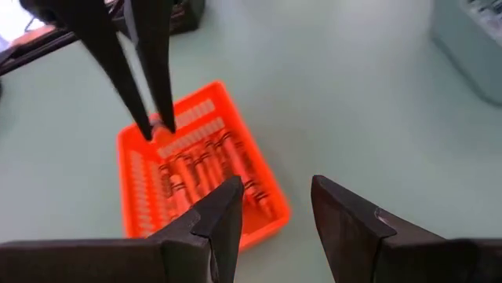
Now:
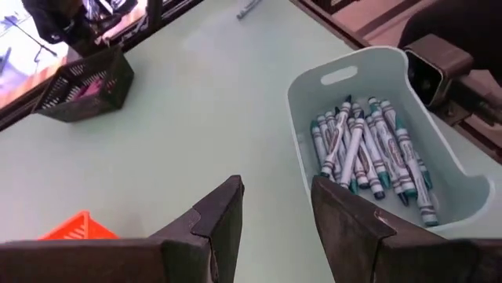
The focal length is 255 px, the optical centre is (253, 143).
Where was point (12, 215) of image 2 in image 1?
[85, 120]
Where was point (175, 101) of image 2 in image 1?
[265, 21]
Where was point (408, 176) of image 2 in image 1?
out of view
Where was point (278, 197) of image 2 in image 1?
[415, 82]
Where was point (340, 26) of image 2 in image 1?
out of view
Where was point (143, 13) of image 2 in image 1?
out of view
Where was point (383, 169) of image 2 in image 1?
out of view
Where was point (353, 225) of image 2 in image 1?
on the gripper
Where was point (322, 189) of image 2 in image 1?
on the gripper
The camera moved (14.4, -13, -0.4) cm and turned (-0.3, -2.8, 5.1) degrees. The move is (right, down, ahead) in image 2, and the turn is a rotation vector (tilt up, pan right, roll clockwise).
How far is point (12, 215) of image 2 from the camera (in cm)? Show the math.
In image 1: (85, 120)
Lens distortion: small
Corrected for the turn = (85, 120) rotated by (0.3, 2.8, -5.1) degrees = (101, 133)
Disparity in x = 101 - 12 = 89 px
Pixels from centre = 101 - 253 = -152 px
Depth = (focal length × move right - pixels from centre × move ahead) / disparity = (255 × 14.4 - (-152) × (-0.4)) / 89 = (3672 - 60.8) / 89 = 3611.2 / 89 = 40.6 cm
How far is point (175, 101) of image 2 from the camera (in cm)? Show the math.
In image 1: (265, 21)
Lens distortion: small
Corrected for the turn = (265, 21) rotated by (0.3, 2.8, -5.1) degrees = (267, 18)
Disparity in x = 267 - 175 = 92 px
Pixels from centre = 267 - 253 = 14 px
Depth = (focal length × move right - pixels from centre × move ahead) / disparity = (255 × 14.4 - 14 × (-0.4)) / 92 = (3672 - (-5.6)) / 92 = 3677.6 / 92 = 40.0 cm
